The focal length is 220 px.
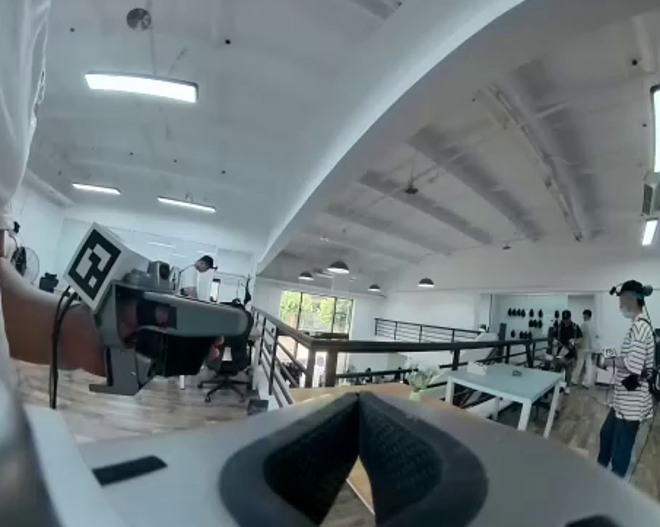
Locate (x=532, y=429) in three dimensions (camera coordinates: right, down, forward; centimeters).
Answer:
(226.2, 187.1, 145.1)

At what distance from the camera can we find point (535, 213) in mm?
3545

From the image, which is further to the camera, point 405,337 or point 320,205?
point 405,337

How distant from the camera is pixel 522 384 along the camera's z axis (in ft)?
4.040

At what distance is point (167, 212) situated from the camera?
5.093 metres

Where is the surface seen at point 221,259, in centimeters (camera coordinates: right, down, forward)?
(-291.0, -15.0, 571.7)

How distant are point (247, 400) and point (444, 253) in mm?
6775

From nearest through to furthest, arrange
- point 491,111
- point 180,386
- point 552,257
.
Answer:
point 491,111
point 180,386
point 552,257

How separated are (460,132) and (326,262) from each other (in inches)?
201.73

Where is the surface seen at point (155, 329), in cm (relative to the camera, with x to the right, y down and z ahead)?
(-17.6, 6.0, 18.8)

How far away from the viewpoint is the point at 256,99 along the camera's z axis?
2623 millimetres

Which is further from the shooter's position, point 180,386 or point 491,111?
point 180,386

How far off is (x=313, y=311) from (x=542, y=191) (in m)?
6.133

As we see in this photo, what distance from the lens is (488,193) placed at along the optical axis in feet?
11.148

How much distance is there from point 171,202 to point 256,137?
227.1cm

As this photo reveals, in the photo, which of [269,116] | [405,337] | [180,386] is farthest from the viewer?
[405,337]

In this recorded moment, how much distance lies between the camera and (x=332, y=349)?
139.7 cm

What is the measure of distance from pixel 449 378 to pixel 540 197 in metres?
3.945

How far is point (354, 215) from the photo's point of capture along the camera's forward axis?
553.1 cm

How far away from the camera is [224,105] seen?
2.728 m

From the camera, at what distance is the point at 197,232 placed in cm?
529.9

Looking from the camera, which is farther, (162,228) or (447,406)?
(162,228)

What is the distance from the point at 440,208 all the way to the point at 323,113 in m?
3.375
